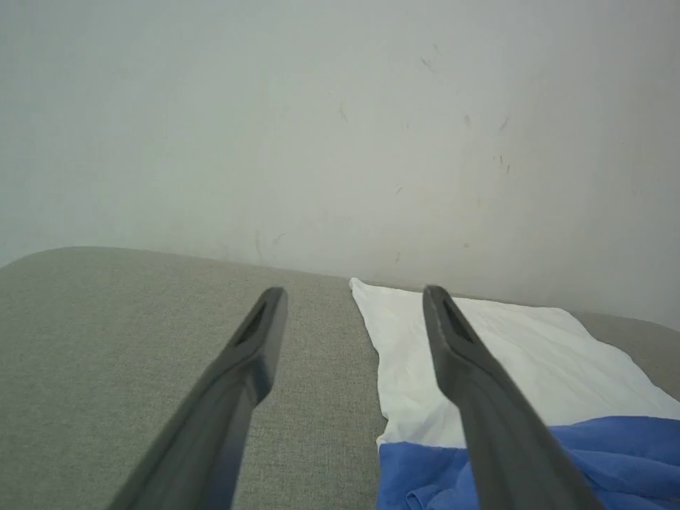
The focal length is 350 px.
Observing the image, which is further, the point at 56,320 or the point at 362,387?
the point at 56,320

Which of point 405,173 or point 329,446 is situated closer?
point 329,446

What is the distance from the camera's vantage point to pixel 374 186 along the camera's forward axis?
62.2cm

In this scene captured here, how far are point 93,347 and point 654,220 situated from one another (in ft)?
2.999

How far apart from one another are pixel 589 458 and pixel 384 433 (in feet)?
0.519

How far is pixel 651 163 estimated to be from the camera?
0.590 m

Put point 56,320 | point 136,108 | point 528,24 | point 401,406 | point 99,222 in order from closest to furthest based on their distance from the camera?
point 401,406, point 56,320, point 528,24, point 136,108, point 99,222

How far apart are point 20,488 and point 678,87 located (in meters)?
0.945

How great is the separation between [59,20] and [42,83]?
3.99 inches

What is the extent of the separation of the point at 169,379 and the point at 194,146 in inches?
16.93

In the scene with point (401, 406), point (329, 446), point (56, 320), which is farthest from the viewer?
point (56, 320)

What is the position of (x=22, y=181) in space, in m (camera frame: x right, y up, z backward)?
(-0.563, 0.130, -0.646)

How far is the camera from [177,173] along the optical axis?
628 millimetres

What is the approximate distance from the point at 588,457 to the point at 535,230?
0.491 m

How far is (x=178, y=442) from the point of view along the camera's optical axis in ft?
0.201

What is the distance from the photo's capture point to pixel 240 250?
687 millimetres

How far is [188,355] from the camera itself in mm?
329

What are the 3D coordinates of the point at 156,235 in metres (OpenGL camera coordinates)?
(-0.343, 0.036, -0.680)

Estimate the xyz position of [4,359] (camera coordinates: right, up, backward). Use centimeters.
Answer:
(-28.8, -9.0, -30.6)

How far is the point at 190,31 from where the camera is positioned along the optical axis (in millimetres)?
534

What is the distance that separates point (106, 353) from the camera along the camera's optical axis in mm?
322

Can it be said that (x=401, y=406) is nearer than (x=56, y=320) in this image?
Yes

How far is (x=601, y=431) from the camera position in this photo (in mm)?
282
